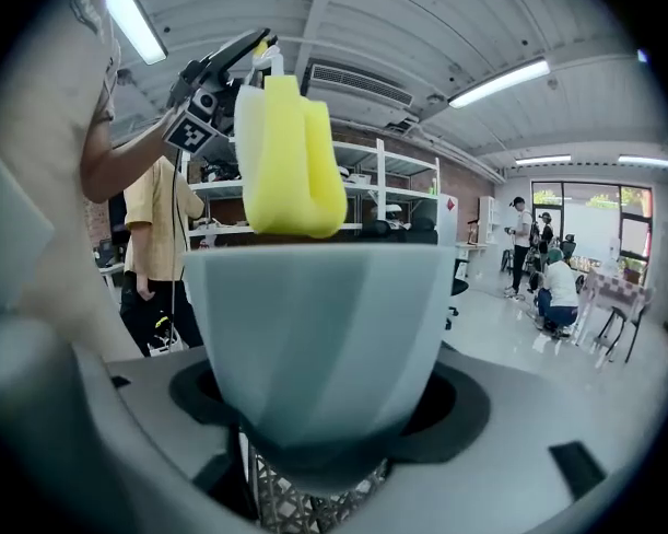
Point (479, 291) and point (247, 229) differ in depth, and the closer of them is point (247, 229).
Of point (395, 199) and point (229, 151), nearest the camera position is point (229, 151).
In this image, the depth of point (234, 223) is roughly 6.0 feet.
Going straight from point (395, 199) to point (229, 151) covers 7.5 feet.
Measured in 3D, the distance from point (387, 221) to point (384, 215) is 0.4 feet.
The camera's distance to point (387, 221) comes out to 6.0 feet.
